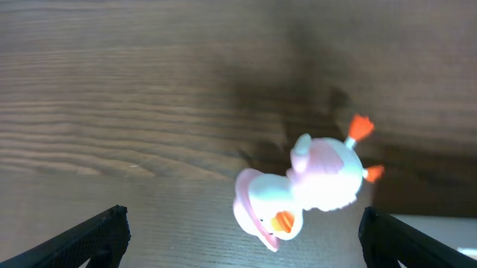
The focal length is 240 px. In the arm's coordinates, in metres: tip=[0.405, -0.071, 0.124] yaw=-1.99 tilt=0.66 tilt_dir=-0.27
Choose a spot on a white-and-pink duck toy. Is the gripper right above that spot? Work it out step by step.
White-and-pink duck toy: at (320, 185)
Going straight down, the gripper lands at: (252, 202)
Error right in the image: about 0.050 m
Error up in the image: about 0.013 m
Image right, in the arm's axes = (cos(yaw), sin(yaw)) = (cos(-1.99), sin(-1.99)) = (-0.407, -0.913)
Image up, in the arm's axes = (-sin(yaw), cos(yaw)) = (0.913, -0.407)
Move = error right * image right + error up * image up = 0.050 * (-0.407, -0.913) + 0.013 * (0.913, -0.407) = (-0.008, -0.051) m
Target = tip + move = (0.405, -0.071) + (-0.008, -0.051) = (0.397, -0.122) m
Length of the move = sqrt((-0.008)^2 + (-0.051)^2) = 0.052 m
Lined up (within 0.02 m)? 0.052 >= 0.02, so no
